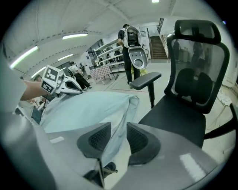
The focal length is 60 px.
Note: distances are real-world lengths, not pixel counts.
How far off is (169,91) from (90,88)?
9.589 feet

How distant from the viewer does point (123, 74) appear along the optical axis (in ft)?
9.636

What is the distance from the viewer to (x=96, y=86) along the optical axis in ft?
8.674

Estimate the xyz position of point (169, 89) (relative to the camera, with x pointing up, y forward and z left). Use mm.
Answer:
(56, 420, -472)

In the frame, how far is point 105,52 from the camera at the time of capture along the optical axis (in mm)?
2791

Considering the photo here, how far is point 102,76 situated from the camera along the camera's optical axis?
7.538ft

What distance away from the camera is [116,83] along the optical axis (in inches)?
88.51

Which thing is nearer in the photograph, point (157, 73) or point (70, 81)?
point (70, 81)

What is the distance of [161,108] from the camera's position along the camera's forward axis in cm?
39.1

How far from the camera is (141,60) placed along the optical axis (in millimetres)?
908

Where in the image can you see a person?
(121,35)

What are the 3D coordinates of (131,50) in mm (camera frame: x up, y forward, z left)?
(790, 826, -213)

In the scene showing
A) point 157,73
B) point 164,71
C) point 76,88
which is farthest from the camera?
point 164,71

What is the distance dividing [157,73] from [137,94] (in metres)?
1.055

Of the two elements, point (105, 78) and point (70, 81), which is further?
point (105, 78)

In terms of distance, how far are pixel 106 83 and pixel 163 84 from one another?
2170mm

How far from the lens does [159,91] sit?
3.937 feet

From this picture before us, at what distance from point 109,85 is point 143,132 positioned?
2261 mm
